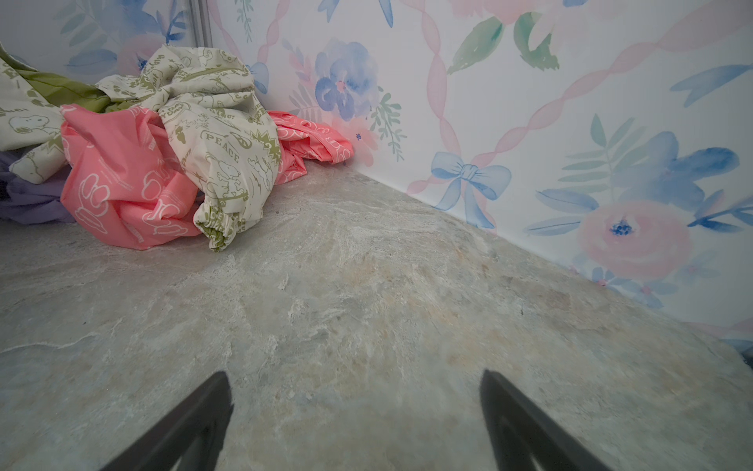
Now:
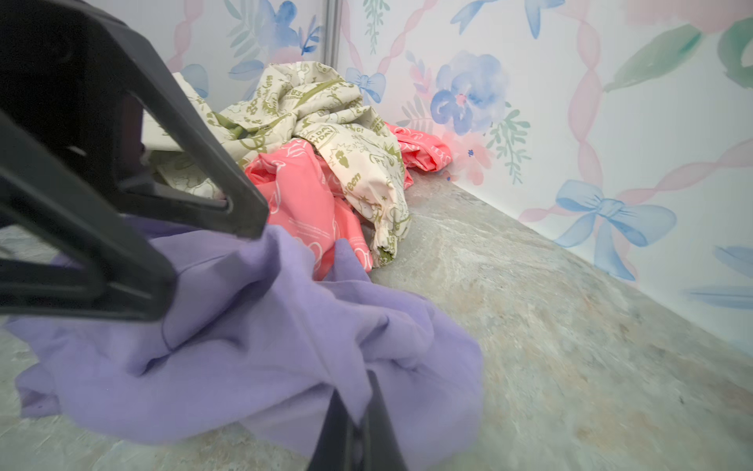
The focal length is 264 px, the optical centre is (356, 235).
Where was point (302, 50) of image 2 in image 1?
[167, 37]
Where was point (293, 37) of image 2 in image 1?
[151, 23]
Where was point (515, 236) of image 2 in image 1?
[403, 208]
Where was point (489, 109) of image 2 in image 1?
[366, 94]
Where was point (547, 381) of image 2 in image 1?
[426, 325]
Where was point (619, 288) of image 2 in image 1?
[483, 236]
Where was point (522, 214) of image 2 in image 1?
[409, 187]
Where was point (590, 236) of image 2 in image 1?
[460, 198]
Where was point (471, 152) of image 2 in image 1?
[358, 136]
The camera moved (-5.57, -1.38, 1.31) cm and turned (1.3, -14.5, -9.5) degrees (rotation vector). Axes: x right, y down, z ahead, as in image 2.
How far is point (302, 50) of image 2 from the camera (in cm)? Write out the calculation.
In image 1: (167, 37)
Lens distortion: small, but non-square pixels can throw off triangulation
Depth ≈ 67.1 cm
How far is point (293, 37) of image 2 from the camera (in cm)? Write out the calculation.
In image 1: (151, 23)
Lens distortion: small, but non-square pixels can throw off triangulation
Depth ≈ 64.1 cm
